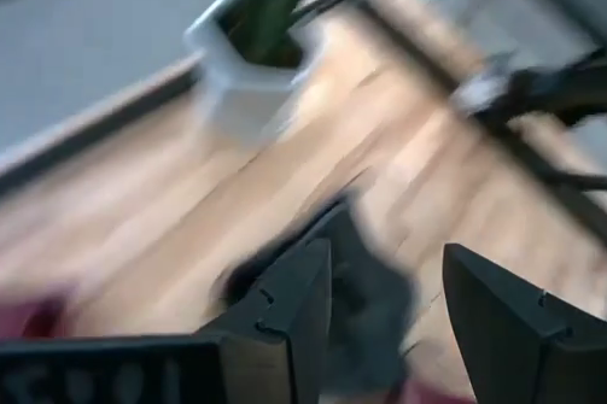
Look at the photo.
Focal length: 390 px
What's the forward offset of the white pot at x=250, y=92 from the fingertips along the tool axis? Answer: Roughly 14.1 inches.
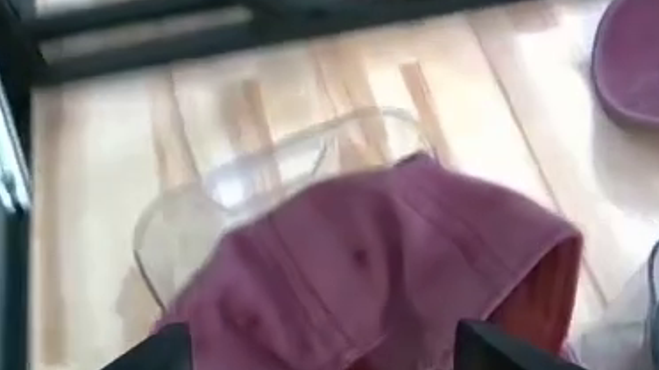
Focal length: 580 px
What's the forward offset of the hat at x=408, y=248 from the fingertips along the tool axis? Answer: Roughly 5.6 inches.
